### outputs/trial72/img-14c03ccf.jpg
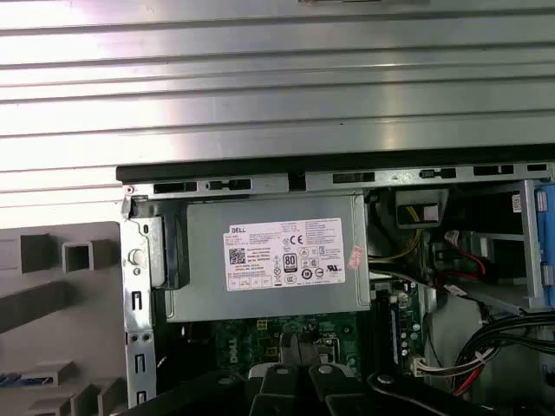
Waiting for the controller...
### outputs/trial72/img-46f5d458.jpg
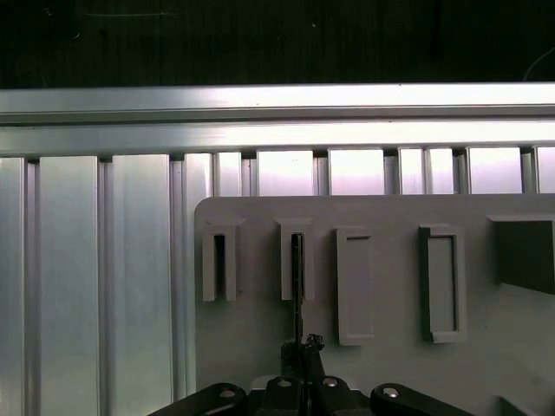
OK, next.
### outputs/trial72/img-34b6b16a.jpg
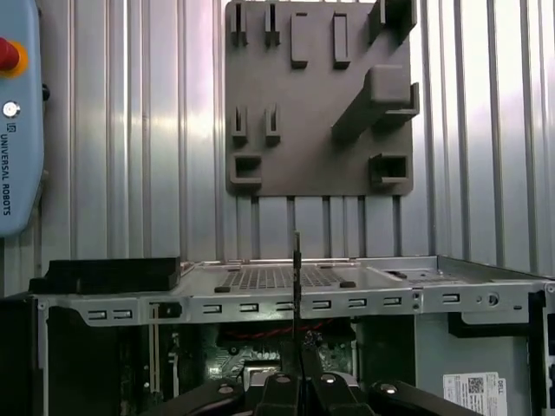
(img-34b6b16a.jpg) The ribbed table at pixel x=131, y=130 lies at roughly 14.8 inches from the camera.
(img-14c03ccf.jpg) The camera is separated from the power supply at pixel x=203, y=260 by 8.8 inches.
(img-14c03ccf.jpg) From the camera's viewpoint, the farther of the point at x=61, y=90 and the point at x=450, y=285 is the point at x=61, y=90.
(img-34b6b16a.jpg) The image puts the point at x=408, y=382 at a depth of 9.4 inches.
